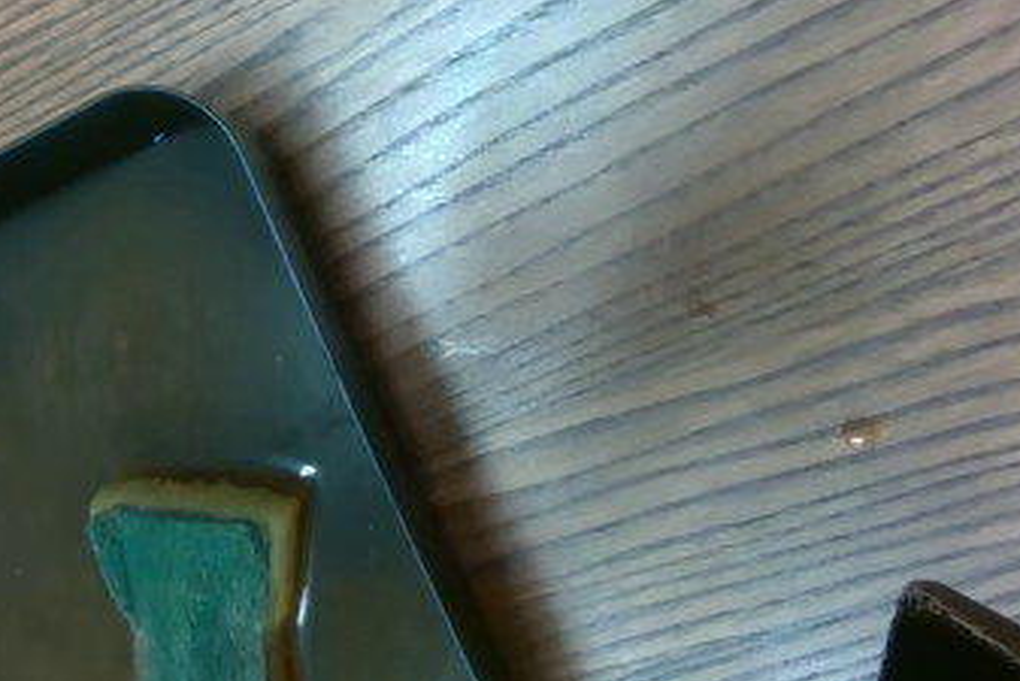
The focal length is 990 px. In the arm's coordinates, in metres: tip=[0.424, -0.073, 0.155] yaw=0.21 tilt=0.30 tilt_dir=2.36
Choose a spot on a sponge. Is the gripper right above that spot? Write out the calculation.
Sponge: pixel (198, 537)
Spot straight below the gripper: (520, 300)
Error right in the image ≈ -0.078 m
Error up in the image ≈ -0.059 m
Image right, in the arm's axes = (cos(yaw), sin(yaw)) = (cos(0.21), sin(0.21)) = (0.978, 0.208)
Image up, in the arm's axes = (-sin(yaw), cos(yaw)) = (-0.208, 0.978)
Move = error right * image right + error up * image up = -0.078 * (0.978, 0.208) + (-0.059) * (-0.208, 0.978) = (-0.064, -0.074) m
New position = tip + move = (0.424, -0.073) + (-0.064, -0.074) = (0.360, -0.147) m
Length of the move = sqrt((-0.064)^2 + (-0.074)^2) = 0.098 m
Lined up (within 0.02 m)? 0.098 >= 0.02, so no
